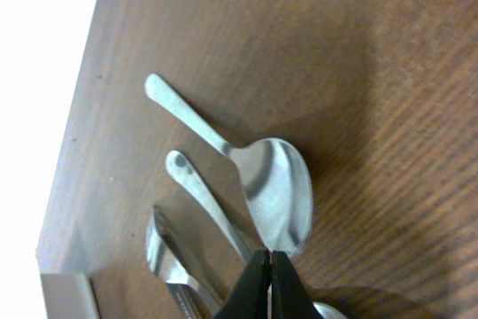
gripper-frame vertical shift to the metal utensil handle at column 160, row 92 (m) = 0.027 up
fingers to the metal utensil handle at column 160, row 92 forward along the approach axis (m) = 0.142
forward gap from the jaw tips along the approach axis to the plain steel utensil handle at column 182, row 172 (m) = 0.098
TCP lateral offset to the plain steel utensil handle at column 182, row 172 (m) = 0.057 left
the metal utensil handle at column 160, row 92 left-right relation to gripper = left
